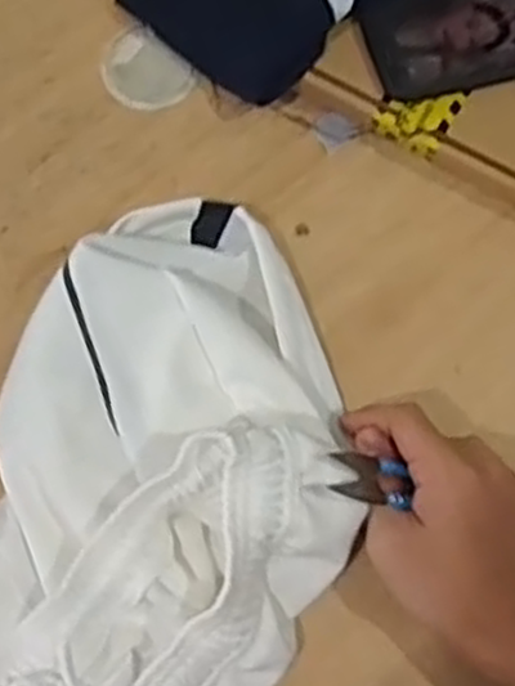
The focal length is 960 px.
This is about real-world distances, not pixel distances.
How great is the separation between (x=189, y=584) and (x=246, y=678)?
0.062 m

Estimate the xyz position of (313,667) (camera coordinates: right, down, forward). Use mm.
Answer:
(32, 190, 561)

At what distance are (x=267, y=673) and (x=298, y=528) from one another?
86 mm

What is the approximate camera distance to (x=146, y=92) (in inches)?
26.63

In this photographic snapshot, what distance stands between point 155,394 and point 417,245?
0.695ft

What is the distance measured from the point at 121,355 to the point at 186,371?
0.040 meters

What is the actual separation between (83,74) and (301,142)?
0.160 meters

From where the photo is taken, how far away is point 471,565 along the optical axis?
1.687 ft

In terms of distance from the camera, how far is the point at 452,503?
0.524 metres

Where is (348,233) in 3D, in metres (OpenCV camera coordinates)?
(0.059, -0.072, 0.659)

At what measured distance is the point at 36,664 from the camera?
1.701 feet

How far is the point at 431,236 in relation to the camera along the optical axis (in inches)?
26.07

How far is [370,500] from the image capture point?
0.535 metres

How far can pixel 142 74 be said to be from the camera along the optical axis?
68.0 cm

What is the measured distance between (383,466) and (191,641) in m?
0.145

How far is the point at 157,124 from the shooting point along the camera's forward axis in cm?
66.9

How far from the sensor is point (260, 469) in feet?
1.710

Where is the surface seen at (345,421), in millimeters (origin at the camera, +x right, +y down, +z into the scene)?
(53, 49, 597)
